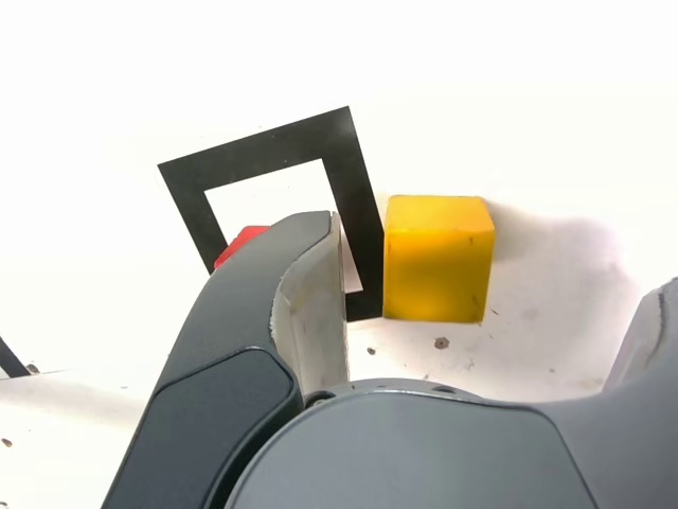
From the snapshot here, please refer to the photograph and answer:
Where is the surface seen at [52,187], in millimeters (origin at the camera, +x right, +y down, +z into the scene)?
(-148, -36, 214)

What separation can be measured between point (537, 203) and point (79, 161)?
218mm

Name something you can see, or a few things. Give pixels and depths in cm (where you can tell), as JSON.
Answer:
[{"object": "red cube", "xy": [246, 239]}, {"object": "yellow cube", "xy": [438, 260], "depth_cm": 15.3}]

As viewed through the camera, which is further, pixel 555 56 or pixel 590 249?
pixel 590 249

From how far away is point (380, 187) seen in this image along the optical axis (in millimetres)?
186

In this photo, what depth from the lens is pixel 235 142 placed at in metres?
0.187

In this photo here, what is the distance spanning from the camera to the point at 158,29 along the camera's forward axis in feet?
0.559

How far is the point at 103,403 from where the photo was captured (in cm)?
29.0

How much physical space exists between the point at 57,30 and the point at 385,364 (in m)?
0.224

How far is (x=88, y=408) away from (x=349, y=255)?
23.4cm

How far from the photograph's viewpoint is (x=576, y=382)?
0.715ft

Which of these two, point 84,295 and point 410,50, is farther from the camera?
point 84,295

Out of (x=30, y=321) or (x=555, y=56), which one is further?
(x=30, y=321)

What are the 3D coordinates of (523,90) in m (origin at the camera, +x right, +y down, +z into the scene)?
(0.073, -0.064, 0.159)

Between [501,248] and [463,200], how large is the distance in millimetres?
34

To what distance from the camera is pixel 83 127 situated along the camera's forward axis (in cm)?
19.6

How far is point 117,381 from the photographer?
27.6cm

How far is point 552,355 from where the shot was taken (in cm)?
21.3
